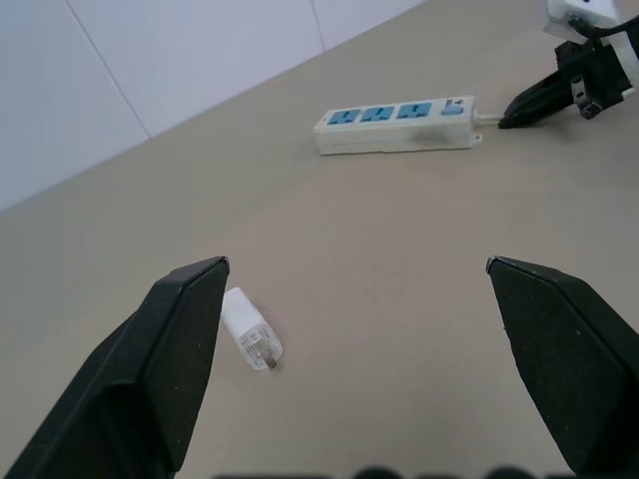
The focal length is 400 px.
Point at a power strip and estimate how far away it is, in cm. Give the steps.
Position in the image: (440, 124)
Opposite edges: (315, 136), (474, 121)
Apparent size = √((474 - 315)² + (136 - 121)²) = 160 px
Real size ≈ 16.8 cm
Depth = focal length · real size / apparent size = 400 · 16.8 / 160 = 42.0 cm
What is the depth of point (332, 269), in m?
0.314
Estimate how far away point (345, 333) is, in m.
0.265
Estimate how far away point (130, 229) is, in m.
0.447
